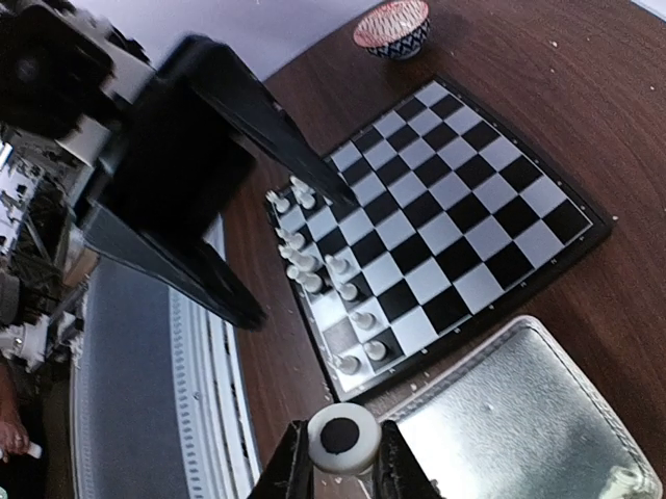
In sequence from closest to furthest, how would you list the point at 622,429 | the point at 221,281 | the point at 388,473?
the point at 388,473 → the point at 221,281 → the point at 622,429

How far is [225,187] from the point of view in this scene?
0.546ft

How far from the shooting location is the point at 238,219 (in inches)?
19.46

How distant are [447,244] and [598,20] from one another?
39.1cm

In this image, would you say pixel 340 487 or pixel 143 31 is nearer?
pixel 340 487

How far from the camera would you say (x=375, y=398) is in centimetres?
29.1

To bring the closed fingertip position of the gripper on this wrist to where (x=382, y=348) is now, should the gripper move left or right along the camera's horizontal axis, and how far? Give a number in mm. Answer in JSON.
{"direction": "right", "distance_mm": 35}

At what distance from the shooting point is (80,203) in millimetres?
126

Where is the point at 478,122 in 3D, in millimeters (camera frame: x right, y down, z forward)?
(145, -129, 332)

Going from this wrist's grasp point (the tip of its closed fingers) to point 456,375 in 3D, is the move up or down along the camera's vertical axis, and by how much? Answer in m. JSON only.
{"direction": "down", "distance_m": 0.047}

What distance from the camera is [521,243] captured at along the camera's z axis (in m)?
0.27

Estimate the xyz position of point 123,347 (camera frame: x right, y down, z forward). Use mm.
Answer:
(-382, 179, 531)

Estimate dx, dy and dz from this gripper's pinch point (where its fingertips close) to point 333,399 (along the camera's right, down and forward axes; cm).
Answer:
(-0.6, 8.2, 20.4)

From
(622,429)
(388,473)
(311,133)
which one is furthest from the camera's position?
(311,133)

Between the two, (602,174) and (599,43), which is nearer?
(602,174)

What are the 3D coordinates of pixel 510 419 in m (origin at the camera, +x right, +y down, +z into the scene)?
(0.131, 0.132, 0.226)

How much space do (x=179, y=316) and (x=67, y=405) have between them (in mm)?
525

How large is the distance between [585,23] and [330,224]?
43.5cm

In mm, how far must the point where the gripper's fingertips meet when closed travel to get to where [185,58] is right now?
150

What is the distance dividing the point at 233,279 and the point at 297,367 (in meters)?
0.24

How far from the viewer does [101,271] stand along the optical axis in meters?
0.71

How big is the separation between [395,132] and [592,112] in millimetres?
223

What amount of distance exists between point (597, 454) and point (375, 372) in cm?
19.7

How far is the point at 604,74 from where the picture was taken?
11.29 inches

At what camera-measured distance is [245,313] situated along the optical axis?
111 millimetres

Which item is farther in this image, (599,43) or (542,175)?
(599,43)

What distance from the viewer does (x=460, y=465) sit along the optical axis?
0.23m
